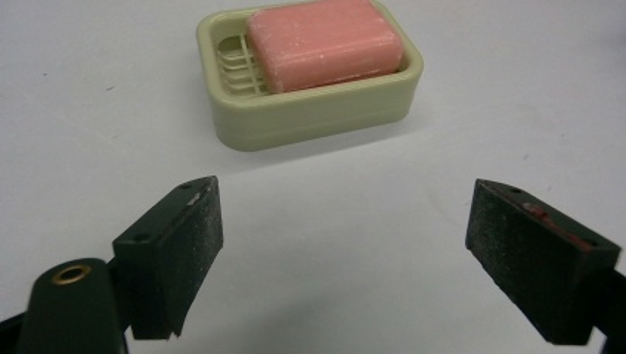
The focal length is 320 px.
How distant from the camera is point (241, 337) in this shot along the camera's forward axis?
0.432ft

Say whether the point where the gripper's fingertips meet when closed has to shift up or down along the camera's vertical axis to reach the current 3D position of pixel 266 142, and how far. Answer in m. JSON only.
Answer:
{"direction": "up", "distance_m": 0.027}

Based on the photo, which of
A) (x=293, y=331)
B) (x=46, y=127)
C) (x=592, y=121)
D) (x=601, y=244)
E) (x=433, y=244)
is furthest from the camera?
(x=592, y=121)

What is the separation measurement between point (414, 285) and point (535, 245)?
85 mm

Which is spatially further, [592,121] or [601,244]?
[592,121]

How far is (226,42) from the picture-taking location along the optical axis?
0.663 ft

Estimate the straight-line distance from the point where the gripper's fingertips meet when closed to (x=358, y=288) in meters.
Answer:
0.054

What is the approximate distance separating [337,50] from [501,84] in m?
0.135

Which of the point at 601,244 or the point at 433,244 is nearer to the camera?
the point at 601,244

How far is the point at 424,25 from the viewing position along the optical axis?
0.845 feet

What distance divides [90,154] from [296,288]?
13.3cm

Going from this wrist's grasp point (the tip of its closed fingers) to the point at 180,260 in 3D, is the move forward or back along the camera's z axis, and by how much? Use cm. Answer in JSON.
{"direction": "back", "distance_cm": 4.3}

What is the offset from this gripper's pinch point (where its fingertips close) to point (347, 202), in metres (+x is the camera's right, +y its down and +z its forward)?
(0.008, 0.006, 0.054)

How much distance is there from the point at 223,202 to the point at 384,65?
11.4 cm

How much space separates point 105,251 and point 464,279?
0.550ft

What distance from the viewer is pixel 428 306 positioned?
143mm

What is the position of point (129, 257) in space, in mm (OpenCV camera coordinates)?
(-36, 16, 62)

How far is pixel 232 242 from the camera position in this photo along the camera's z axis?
153 millimetres

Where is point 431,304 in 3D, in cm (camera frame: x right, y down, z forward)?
(5.3, 5.7, 14.4)

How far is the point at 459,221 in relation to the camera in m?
0.166

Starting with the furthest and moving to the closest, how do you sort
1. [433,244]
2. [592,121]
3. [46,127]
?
[592,121], [46,127], [433,244]

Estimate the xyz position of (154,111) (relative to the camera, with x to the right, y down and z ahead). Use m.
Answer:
(-0.096, -0.040, 0.192)

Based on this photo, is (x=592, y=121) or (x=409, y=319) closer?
(x=409, y=319)

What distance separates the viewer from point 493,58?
0.241 metres

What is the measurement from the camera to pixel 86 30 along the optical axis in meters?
0.228

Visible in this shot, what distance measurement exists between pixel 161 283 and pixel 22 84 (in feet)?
0.706

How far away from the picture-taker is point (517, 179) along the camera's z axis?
0.183 m
